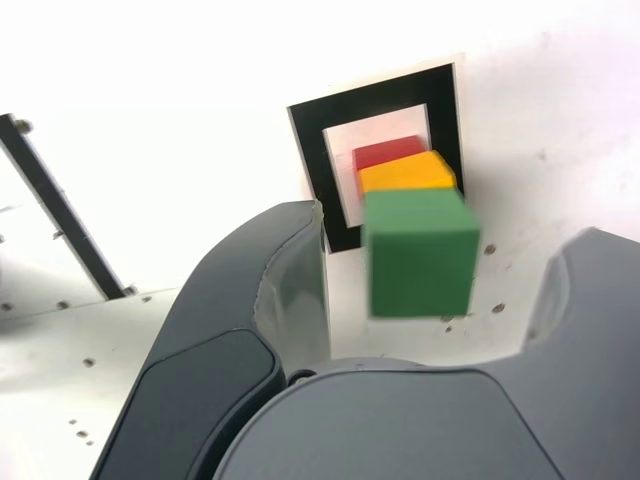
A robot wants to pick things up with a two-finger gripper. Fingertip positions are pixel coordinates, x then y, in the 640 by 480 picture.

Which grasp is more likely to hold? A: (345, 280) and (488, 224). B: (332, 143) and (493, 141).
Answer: A

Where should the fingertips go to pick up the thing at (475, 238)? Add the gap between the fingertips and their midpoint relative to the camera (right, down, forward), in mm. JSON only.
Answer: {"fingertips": [[339, 240], [481, 233]], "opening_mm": 65, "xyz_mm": [43, -2, 182]}

